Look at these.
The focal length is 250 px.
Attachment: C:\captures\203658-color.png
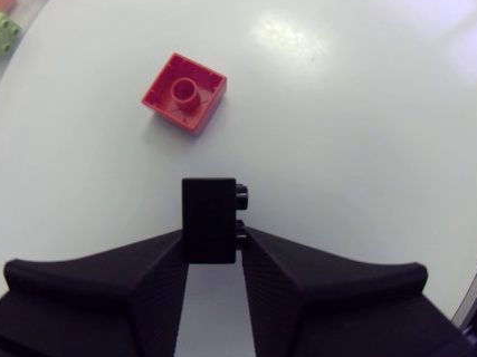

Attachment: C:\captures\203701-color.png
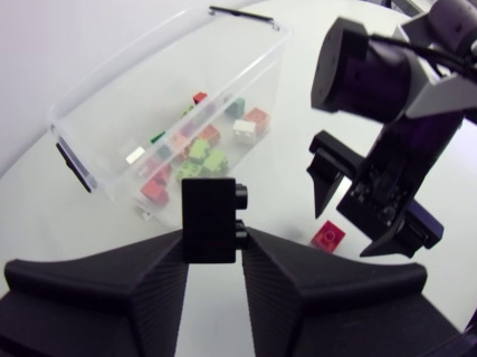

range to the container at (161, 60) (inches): 13.2
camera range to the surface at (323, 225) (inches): 11.9
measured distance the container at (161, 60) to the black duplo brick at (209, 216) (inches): 12.6
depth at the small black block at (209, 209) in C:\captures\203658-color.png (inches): 3.7
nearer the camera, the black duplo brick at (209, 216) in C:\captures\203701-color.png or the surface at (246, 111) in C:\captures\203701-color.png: black duplo brick at (209, 216) in C:\captures\203701-color.png
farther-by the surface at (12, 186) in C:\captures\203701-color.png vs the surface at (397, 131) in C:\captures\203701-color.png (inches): 9.9
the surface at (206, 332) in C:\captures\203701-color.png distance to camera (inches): 10.7
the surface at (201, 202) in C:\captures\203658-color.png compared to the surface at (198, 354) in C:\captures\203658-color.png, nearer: surface at (201, 202) in C:\captures\203658-color.png
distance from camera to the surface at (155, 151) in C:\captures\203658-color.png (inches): 5.4
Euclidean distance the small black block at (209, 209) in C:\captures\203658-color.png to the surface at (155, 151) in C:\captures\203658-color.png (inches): 2.4
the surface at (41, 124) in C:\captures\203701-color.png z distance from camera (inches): 18.5
